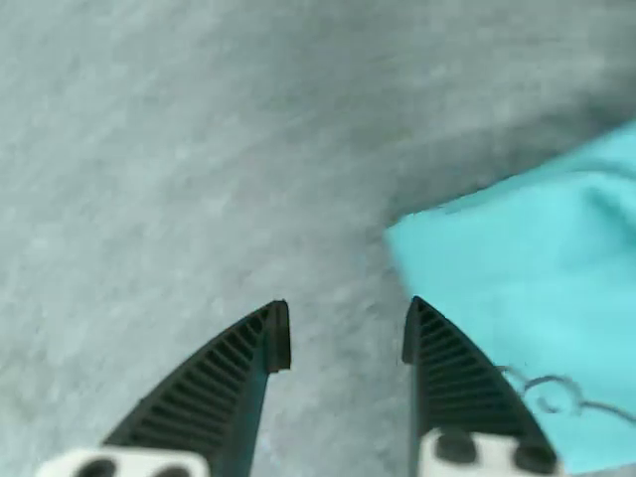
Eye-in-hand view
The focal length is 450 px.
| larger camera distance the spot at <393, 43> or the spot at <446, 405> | the spot at <393, 43> |
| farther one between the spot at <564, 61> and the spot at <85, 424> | the spot at <85, 424> |
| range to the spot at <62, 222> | 215 mm |
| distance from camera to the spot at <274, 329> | 121 mm |
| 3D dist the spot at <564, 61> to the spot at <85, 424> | 287 mm |
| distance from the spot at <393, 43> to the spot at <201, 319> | 155 mm |
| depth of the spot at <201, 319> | 220 mm |
